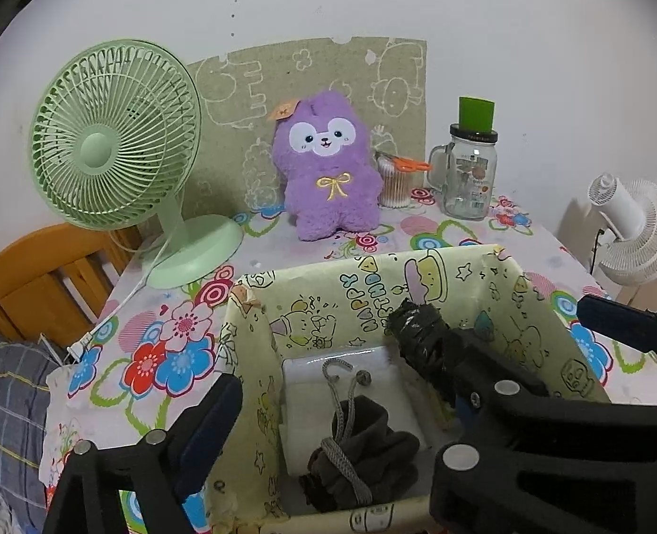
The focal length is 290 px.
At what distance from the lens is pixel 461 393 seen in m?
0.078

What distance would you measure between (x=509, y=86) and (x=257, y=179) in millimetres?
511

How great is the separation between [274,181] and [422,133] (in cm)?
27.4

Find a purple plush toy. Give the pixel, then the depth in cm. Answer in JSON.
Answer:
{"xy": [328, 165], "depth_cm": 36.4}

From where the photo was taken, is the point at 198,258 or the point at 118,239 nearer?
the point at 198,258

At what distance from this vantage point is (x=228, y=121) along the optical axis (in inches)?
16.29

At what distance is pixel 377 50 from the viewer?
0.369 meters

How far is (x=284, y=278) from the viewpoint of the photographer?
0.616 ft

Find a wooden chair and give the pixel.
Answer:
(37,284)

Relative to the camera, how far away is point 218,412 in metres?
0.087

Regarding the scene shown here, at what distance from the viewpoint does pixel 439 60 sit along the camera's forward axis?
0.380m

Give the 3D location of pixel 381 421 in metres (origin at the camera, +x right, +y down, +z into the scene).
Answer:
(0.026, 0.078, 0.132)

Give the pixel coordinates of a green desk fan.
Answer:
[117, 141]

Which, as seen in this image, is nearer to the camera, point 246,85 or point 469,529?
point 469,529

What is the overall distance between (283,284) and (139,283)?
0.971 ft

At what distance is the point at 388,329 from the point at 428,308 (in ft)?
0.135

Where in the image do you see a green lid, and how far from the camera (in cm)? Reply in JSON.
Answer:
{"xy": [476, 115], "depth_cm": 32.5}

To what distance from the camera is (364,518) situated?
0.239ft

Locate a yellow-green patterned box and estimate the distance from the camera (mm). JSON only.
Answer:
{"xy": [250, 345], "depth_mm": 174}

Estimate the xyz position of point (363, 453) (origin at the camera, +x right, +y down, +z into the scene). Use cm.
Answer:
(1.6, 9.2, 12.2)

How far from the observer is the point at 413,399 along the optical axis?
7.44 inches

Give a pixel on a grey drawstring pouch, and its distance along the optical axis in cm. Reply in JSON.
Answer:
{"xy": [363, 459], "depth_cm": 12.1}

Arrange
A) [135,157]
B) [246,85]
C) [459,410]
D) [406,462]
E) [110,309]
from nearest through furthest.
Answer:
[459,410] → [406,462] → [135,157] → [110,309] → [246,85]
